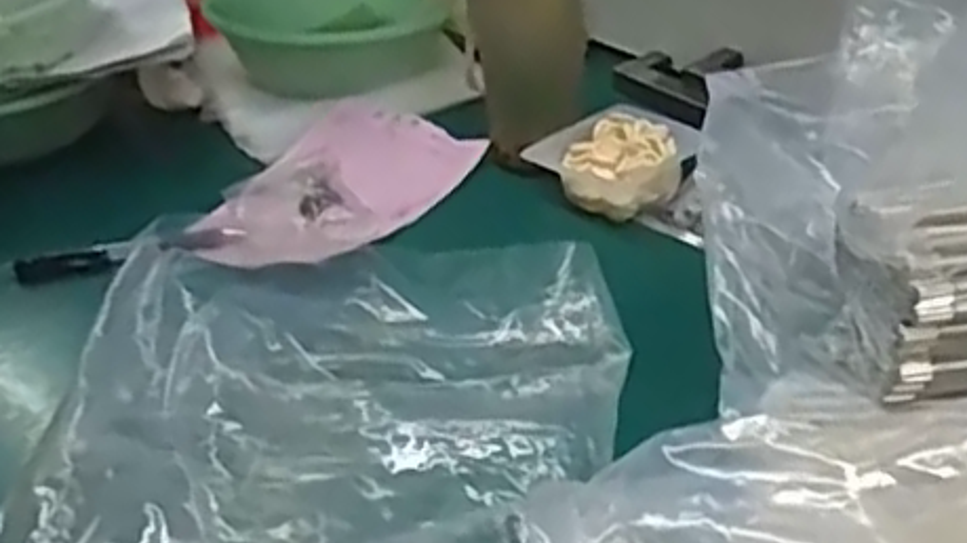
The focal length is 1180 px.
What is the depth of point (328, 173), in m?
0.753
